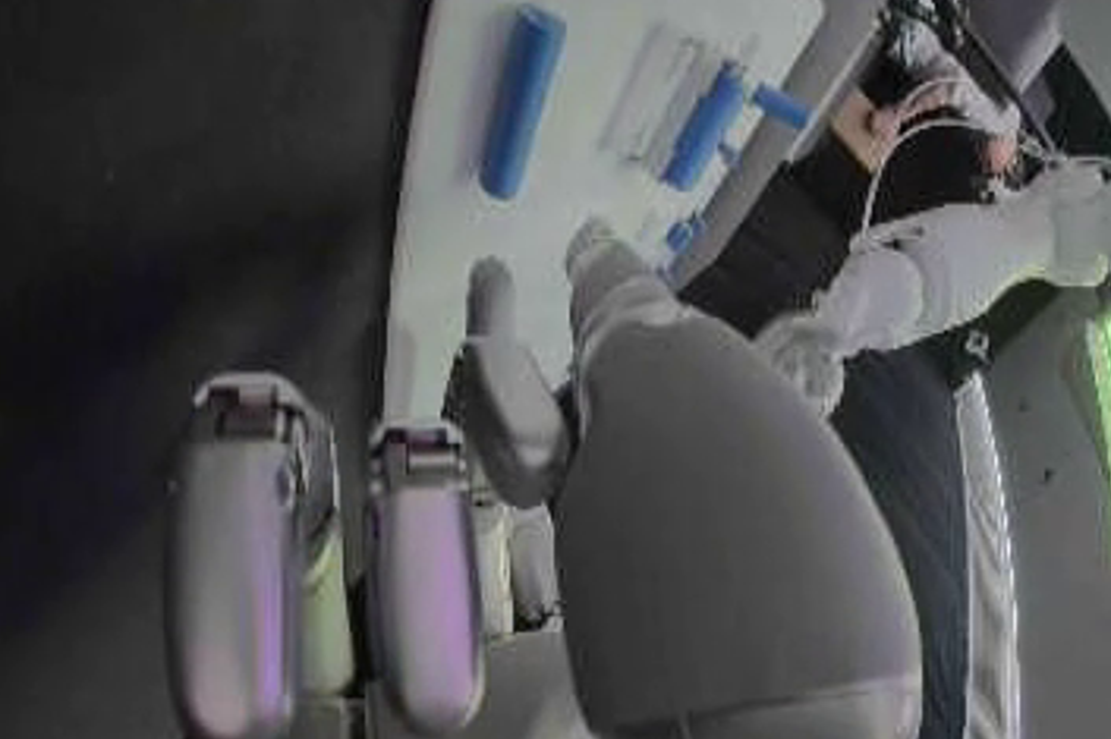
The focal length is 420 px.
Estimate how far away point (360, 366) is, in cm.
16.0
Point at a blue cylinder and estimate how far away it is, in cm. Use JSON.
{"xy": [536, 36], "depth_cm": 10.0}
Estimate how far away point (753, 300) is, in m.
1.244
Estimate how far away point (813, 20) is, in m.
0.296
